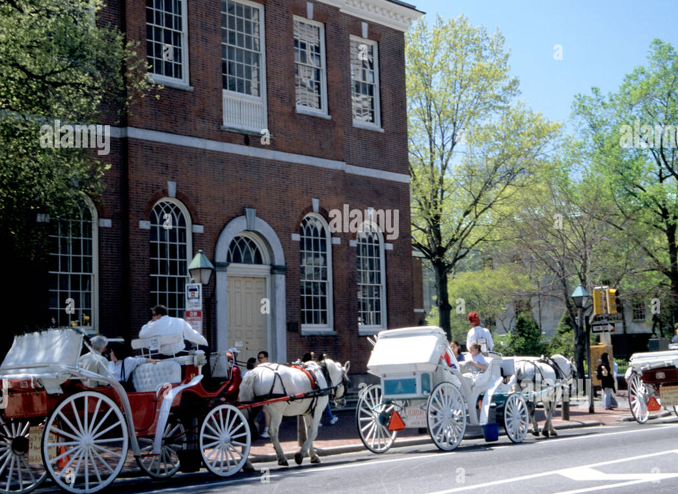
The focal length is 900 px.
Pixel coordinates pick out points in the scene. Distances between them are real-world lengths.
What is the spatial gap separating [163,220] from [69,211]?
4.60 m

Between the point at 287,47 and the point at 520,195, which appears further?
the point at 520,195

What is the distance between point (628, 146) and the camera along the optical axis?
45.9m

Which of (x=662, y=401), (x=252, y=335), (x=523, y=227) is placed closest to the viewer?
(x=662, y=401)

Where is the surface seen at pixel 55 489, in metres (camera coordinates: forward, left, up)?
(11.59, 3.63, -3.11)

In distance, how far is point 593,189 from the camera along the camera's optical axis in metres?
40.3

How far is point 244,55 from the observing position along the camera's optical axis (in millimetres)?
23155

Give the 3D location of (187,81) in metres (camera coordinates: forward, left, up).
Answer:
(21.59, 3.63, 3.95)

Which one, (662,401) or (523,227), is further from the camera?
(523,227)

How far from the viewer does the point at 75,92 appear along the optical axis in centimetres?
1536

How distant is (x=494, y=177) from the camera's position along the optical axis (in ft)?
122

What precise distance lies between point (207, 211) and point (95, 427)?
11113 millimetres

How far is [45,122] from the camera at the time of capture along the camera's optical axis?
1516 centimetres

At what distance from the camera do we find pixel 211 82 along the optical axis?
22042 mm

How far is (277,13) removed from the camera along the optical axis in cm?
2381

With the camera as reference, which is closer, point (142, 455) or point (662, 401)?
point (142, 455)

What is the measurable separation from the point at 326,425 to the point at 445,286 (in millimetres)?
16769

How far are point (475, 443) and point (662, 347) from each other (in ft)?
71.4

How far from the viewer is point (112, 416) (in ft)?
38.1

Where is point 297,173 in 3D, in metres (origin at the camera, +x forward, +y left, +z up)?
(23.76, 1.09, 1.94)

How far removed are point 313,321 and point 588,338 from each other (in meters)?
8.04

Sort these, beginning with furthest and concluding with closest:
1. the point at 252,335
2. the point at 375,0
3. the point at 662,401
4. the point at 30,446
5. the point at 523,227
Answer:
the point at 523,227
the point at 375,0
the point at 252,335
the point at 662,401
the point at 30,446

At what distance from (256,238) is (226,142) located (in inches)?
100
